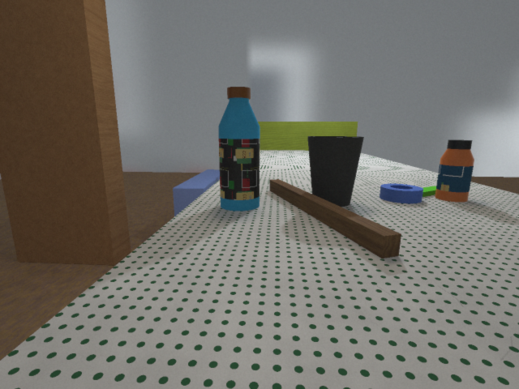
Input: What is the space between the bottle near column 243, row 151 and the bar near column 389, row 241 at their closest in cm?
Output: 5 centimetres
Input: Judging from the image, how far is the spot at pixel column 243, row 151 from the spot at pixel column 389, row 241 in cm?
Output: 20 centimetres
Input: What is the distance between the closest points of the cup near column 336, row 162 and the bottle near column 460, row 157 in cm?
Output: 14 centimetres
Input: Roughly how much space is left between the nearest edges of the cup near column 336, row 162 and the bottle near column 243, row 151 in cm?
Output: 7 centimetres
